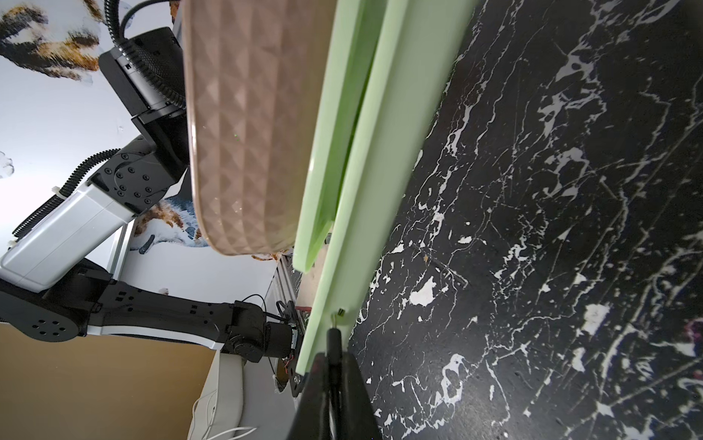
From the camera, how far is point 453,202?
30.2 cm

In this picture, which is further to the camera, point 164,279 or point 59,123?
point 164,279

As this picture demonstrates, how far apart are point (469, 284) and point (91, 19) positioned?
0.82 m

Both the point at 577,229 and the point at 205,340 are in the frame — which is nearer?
the point at 577,229

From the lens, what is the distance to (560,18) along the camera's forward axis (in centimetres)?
26.2

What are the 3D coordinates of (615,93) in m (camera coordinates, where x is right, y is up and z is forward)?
(0.203, 0.091, 0.206)

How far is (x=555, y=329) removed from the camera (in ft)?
0.63

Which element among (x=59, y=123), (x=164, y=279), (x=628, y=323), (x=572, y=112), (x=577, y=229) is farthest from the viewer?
(x=164, y=279)

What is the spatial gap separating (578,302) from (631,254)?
42 millimetres

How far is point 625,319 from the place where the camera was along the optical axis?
0.17 m

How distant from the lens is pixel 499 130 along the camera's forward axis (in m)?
0.28

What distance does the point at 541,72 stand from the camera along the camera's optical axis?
261 millimetres

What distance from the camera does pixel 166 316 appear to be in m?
0.39

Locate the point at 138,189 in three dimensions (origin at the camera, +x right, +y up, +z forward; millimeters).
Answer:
(-222, 30, 251)

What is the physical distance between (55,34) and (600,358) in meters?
0.92

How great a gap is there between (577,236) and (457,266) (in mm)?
100

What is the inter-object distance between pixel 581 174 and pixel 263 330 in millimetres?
511

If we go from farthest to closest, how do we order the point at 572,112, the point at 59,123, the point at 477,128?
the point at 59,123
the point at 477,128
the point at 572,112

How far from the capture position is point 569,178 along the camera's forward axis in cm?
21.4

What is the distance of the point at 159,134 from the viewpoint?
0.25 metres

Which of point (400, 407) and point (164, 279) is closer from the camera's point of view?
point (400, 407)

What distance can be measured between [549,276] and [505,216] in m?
0.06

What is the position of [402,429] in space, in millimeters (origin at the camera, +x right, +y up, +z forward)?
(53, -206, 267)
